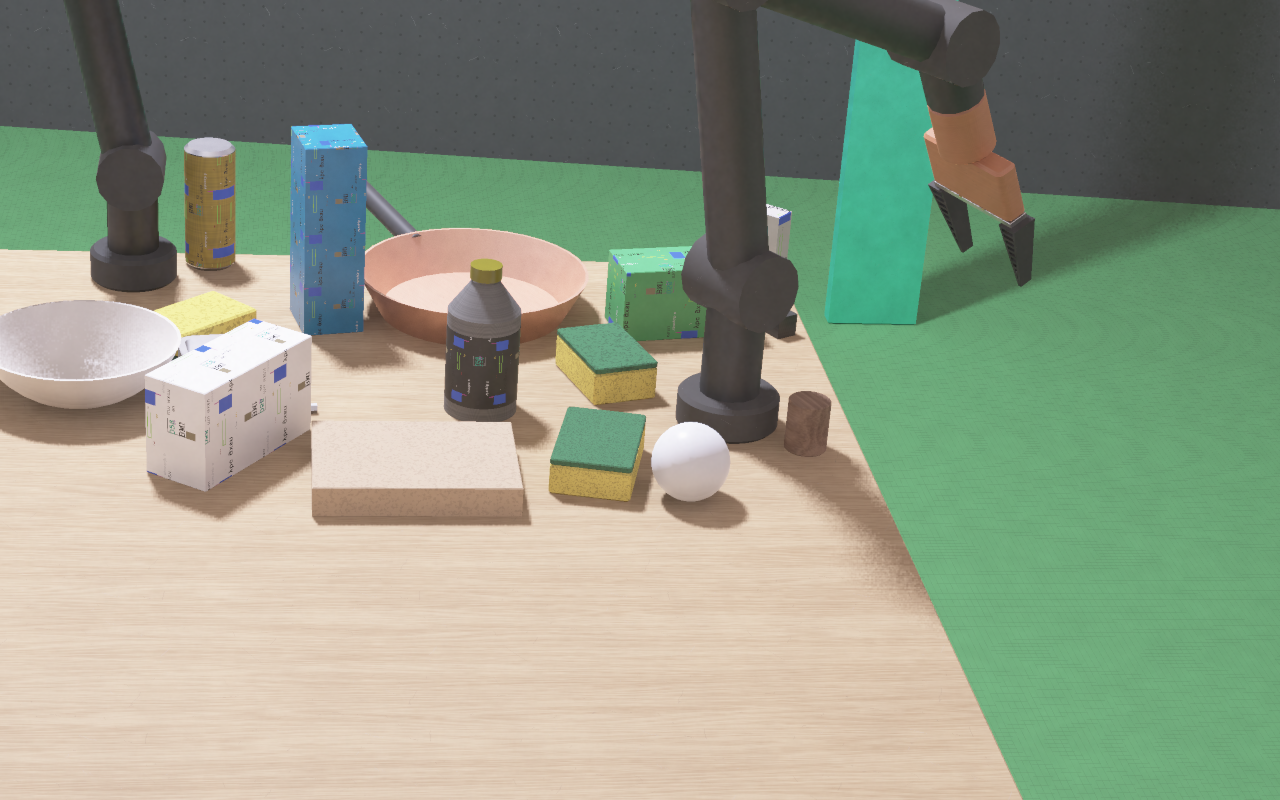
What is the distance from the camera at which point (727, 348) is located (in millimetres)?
2175

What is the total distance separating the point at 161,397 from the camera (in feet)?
6.629

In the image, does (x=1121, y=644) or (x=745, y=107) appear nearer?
(x=745, y=107)

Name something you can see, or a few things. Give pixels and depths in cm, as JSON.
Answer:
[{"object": "sponge", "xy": [606, 363], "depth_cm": 224.8}, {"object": "cylinder", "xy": [807, 423], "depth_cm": 216.7}]

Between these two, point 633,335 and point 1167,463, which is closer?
point 633,335

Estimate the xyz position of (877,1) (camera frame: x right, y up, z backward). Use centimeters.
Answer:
(21.5, 36.1, -211.3)

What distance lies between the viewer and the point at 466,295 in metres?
2.166

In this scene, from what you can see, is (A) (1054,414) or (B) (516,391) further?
(A) (1054,414)

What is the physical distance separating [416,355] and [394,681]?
1.990ft

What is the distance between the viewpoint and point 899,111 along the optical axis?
15.201 feet

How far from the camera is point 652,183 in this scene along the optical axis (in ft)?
18.093

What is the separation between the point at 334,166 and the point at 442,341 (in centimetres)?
20.9

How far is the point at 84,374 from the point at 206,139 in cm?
35.4

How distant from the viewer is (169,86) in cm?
551.6

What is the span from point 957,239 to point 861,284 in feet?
7.724

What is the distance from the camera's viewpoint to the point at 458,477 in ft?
6.671

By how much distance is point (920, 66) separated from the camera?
2219mm

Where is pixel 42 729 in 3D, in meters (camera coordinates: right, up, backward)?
(-0.432, -0.238, -1.689)
